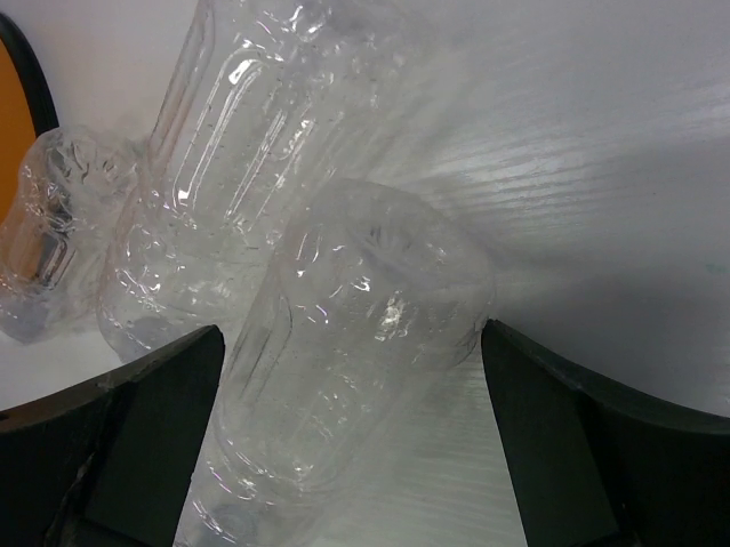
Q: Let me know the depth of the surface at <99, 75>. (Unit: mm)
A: 256 mm.
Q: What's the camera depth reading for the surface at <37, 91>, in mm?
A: 296 mm.
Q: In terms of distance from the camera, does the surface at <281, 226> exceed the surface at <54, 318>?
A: No.
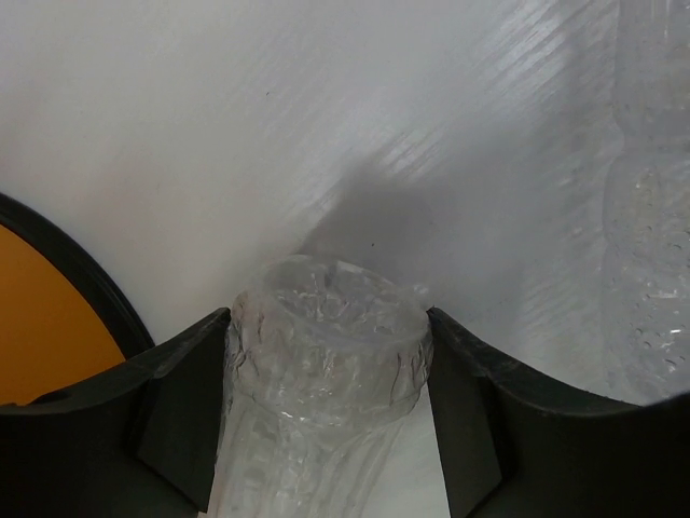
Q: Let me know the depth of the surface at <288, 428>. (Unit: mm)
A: 125 mm.
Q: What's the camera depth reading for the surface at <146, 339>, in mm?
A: 188 mm.
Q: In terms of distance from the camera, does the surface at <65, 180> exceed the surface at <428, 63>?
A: Yes.
